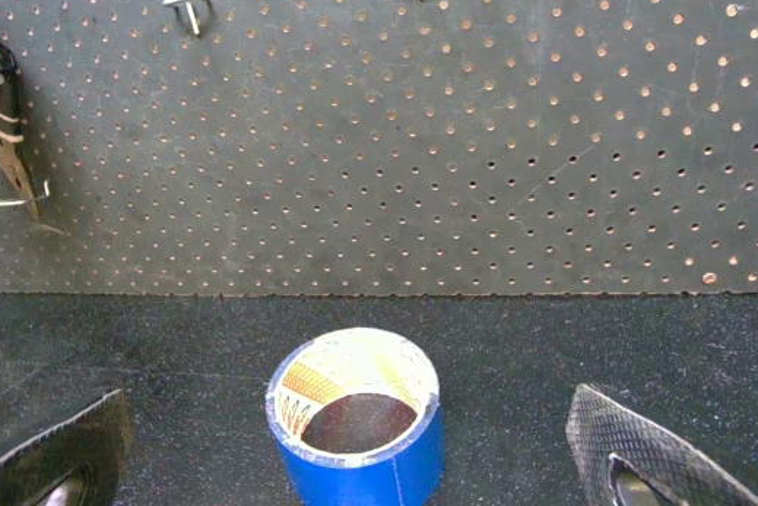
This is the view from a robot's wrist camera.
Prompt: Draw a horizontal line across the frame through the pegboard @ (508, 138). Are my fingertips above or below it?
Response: The fingertips appear below the pegboard @ (508, 138) in the frame.

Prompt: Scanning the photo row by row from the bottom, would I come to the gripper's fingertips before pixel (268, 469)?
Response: No.

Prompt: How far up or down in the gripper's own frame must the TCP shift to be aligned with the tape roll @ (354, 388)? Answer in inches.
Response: Move the gripper 5.8 inches down.

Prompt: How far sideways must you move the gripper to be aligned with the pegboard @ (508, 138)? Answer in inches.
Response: 3.9 inches to the right, more or less.

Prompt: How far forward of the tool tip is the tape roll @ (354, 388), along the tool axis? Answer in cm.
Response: I'd say 15.0 centimetres.

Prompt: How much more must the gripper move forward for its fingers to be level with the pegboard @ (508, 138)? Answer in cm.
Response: 23.6 centimetres along the approach axis.

